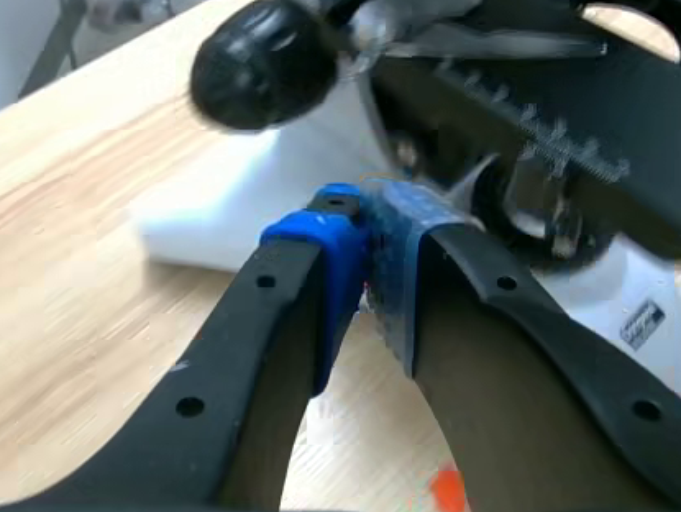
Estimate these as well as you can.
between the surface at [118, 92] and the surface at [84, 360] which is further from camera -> The surface at [118, 92]
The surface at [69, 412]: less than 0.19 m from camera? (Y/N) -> N
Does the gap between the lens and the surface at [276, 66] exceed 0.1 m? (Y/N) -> Y
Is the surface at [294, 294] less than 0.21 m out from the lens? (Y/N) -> Y
